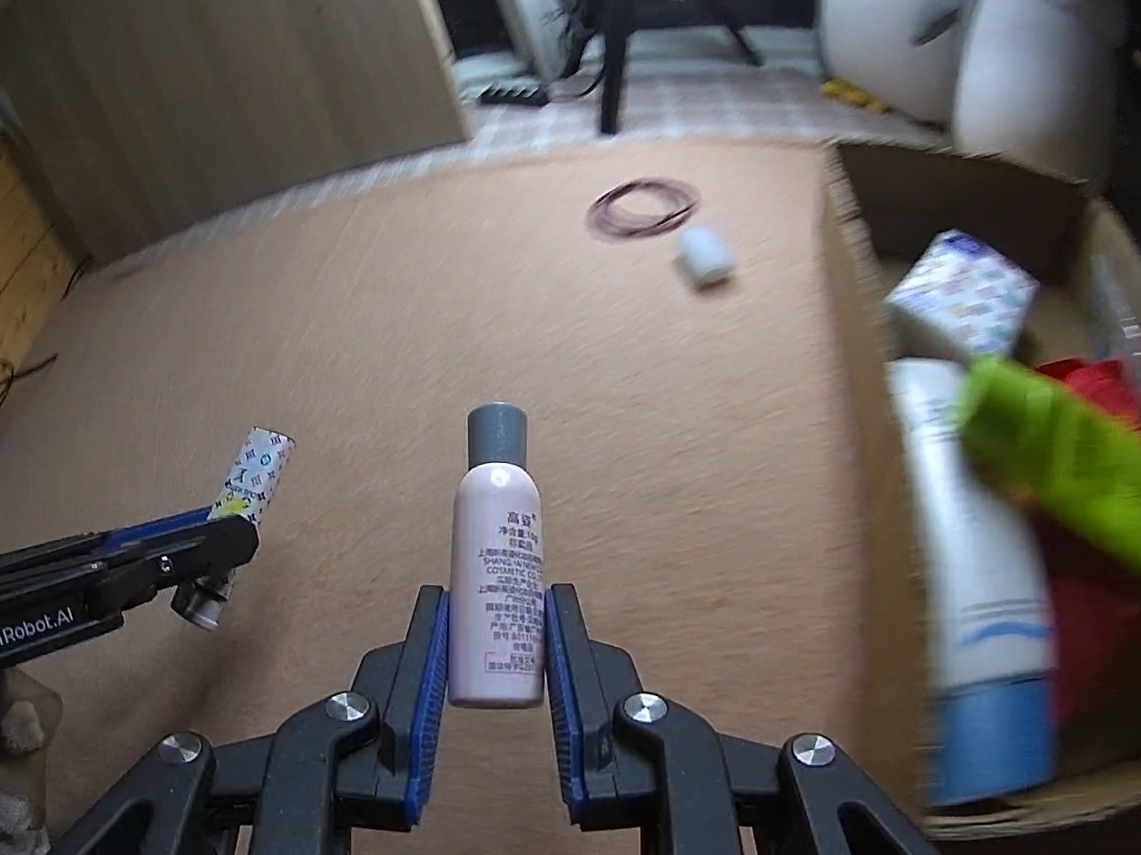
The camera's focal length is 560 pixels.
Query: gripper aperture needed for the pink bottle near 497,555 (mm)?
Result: 19 mm.
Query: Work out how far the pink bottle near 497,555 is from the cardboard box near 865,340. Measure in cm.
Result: 14.0 cm.
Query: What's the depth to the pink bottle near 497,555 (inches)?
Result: 4.5 in.
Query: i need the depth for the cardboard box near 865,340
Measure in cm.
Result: 15.0 cm.
